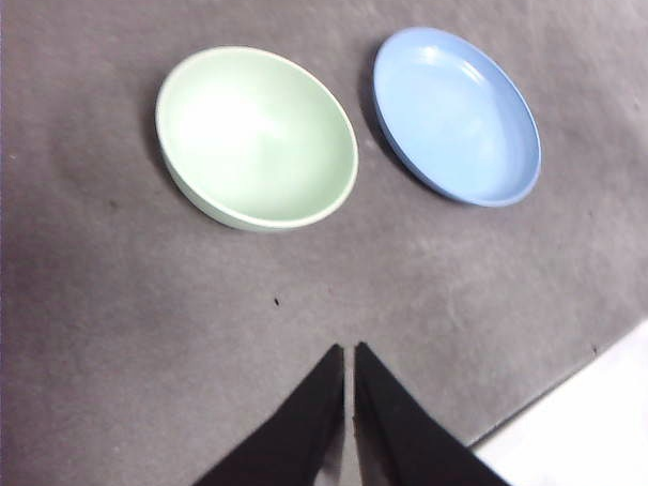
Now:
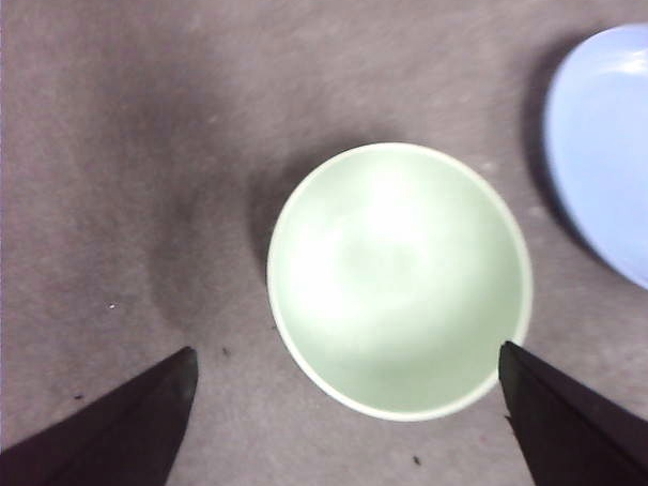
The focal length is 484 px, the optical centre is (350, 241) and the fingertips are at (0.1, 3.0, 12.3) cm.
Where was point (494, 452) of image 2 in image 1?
[339, 300]
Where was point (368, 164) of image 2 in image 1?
[242, 65]
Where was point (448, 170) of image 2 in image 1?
[301, 79]
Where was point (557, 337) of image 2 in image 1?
[385, 228]
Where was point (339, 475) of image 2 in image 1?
[210, 306]
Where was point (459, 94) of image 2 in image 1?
[313, 58]
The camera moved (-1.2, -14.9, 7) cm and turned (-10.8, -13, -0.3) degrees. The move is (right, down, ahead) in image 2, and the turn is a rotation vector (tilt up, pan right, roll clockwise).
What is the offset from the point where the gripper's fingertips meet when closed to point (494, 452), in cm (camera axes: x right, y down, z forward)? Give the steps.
Same point in image 1: (339, 300)
Lens distortion: small
Without the rotation = (339, 300) rotated by (10.8, 13, 0.3) degrees = (450, 209)
Disparity in y = 209 - 452 = -243 px
Pixels from centre = 209 - 241 = -32 px
Depth = (focal length * move down - pixels from centre * move ahead) / disparity = (484 * (-14.9) - (-32) * 7) / (-243) = (-7211.6 - (-224)) / (-243) = -6987.6 / (-243) = 28.8 cm
Right of the camera: about 8.5 cm
Down from the camera: about 12.4 cm
From the fingertips = (right, down, depth) - fingertips = (8.5, 12.4, 28.8) - (0.1, 3.0, 12.3) = (8.4, 9.4, 16.5) cm
Would the fingertips close on that exact spot? no
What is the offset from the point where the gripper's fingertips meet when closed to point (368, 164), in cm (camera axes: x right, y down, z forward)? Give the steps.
Same point in image 1: (242, 65)
Lens distortion: small
Without the rotation = (242, 65) rotated by (10.8, 13, 0.3) degrees = (350, -42)
Disparity in y = -42 - 164 = -206 px
Pixels from centre = -42 - 241 = -283 px
Depth = (focal length * move down - pixels from centre * move ahead) / disparity = (484 * (-14.9) - (-283) * 7) / (-206) = (-7211.6 - (-1981)) / (-206) = -5230.6 / (-206) = 25.4 cm
Right of the camera = (x - centre x) * depth / focal length = (368 - 350) * 25.4 / 484 = 0.9 cm
Down from the camera = (y - centre y) * depth / focal length = (164 - 241) * 25.4 / 484 = -4.0 cm
From the fingertips = (right, down, depth) - fingertips = (0.9, -4.0, 25.4) - (0.1, 3.0, 12.3) = (0.8, -7.0, 13.1) cm
Would the fingertips close on that exact spot? no
